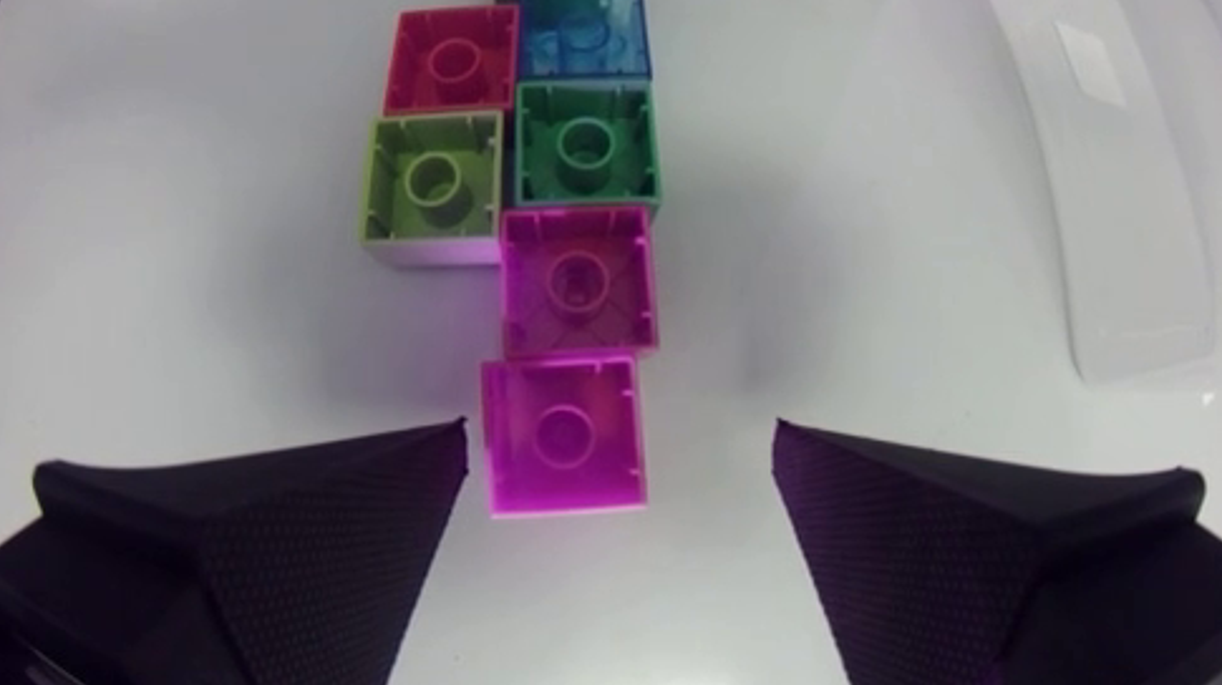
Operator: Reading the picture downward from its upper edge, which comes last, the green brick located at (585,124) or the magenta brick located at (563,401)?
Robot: the magenta brick
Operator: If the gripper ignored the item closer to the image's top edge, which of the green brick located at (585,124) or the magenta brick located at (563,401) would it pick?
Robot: the magenta brick
